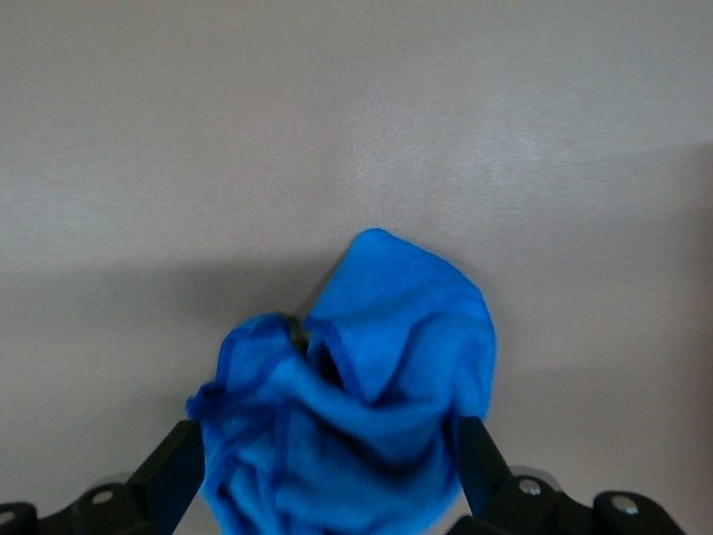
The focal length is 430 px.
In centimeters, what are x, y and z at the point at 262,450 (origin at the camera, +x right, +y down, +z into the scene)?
(-3.4, 6.4, 15.0)

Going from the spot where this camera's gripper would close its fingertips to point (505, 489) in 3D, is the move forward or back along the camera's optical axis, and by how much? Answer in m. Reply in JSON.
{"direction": "back", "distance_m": 0.059}

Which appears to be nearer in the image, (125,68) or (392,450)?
(392,450)

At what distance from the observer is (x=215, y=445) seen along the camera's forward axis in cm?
15.4

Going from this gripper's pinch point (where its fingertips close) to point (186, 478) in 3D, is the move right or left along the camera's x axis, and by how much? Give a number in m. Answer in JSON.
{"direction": "left", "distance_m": 0.043}

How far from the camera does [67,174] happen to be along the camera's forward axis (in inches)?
7.04

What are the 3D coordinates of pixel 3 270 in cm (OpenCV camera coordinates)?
(-15.3, 0.0, 18.3)

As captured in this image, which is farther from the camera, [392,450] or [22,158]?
[22,158]

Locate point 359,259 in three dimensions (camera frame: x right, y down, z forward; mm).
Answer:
(0, -4, 174)

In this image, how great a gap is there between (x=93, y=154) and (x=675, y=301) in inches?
9.80

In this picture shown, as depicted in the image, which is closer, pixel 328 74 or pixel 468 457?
pixel 468 457

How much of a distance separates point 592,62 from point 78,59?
0.206 metres

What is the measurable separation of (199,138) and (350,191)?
0.065 m

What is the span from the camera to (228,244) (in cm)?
17.9

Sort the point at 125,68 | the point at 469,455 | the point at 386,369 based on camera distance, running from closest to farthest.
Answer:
the point at 469,455 → the point at 386,369 → the point at 125,68

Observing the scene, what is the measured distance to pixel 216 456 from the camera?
153 millimetres

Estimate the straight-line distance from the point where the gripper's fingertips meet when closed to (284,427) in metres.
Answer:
0.020

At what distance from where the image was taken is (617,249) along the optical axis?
17.5 centimetres

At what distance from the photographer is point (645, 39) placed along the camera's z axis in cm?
16.7

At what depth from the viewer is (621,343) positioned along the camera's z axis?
179 mm

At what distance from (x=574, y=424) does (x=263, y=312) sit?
0.141 meters

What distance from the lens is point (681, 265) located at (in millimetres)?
175

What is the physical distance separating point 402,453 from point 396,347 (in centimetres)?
3.6

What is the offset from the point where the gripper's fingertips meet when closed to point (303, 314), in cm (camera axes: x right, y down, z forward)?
(-1.3, -4.0, 2.0)

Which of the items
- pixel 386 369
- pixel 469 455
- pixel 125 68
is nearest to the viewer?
pixel 469 455

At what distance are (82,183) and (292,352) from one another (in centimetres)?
11.4

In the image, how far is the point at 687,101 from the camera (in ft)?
0.553
